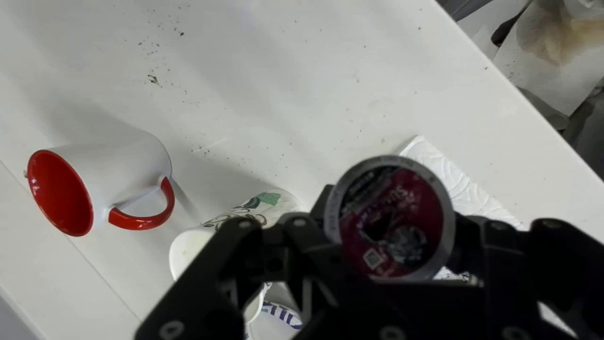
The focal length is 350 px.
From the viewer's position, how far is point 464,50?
0.25m

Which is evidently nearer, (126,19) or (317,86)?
(317,86)

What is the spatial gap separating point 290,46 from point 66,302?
496 millimetres

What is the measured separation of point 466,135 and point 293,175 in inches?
6.25

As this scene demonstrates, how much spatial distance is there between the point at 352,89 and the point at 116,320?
0.51 metres

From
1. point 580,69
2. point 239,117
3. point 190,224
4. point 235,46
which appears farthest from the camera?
point 580,69

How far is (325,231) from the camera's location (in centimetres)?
12.0

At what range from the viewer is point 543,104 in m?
0.65

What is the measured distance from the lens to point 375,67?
27.5cm

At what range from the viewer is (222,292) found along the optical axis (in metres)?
0.09

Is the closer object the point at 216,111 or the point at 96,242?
the point at 216,111

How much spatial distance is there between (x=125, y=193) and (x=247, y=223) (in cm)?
28.0

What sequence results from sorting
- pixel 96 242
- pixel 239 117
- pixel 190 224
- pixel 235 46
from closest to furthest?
pixel 235 46
pixel 239 117
pixel 190 224
pixel 96 242

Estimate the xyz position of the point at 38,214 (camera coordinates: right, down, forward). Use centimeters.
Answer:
(-41.6, 6.7, 54.1)

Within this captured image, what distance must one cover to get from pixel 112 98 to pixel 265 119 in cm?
20.3

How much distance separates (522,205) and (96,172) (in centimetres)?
36.6

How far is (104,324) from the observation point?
1.711ft

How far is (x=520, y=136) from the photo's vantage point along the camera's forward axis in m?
0.25

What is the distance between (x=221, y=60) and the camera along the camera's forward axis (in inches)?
12.94

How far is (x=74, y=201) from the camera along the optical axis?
352 mm

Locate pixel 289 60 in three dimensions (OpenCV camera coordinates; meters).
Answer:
(-0.013, -0.097, 0.301)

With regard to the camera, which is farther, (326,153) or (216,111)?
(216,111)

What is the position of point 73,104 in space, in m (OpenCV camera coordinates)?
(-0.288, -0.084, 0.433)
